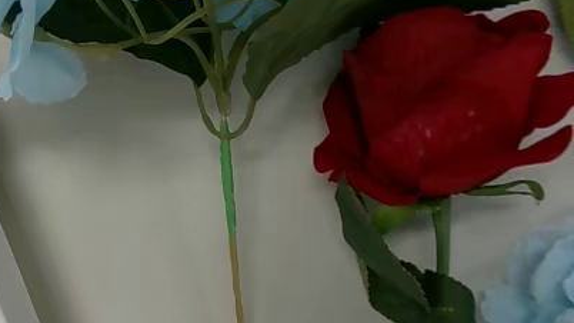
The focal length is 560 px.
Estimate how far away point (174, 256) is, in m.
0.236
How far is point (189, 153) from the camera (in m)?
0.228
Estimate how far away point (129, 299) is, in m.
0.238
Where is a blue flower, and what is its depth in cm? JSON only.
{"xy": [531, 320], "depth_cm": 22.8}
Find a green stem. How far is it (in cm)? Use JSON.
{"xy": [441, 225], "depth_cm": 22.0}
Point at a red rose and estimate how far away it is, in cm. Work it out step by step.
Position in the image: (413, 107)
Edge pixels: (420, 10), (460, 192)
Span in the image = √((460 - 420)² + (192 - 10)²) = 186 px
True span ≈ 6.1 cm
Distance from the camera = focal length · true span / span in the image = 560 · 6.1 / 186 = 18.4 cm
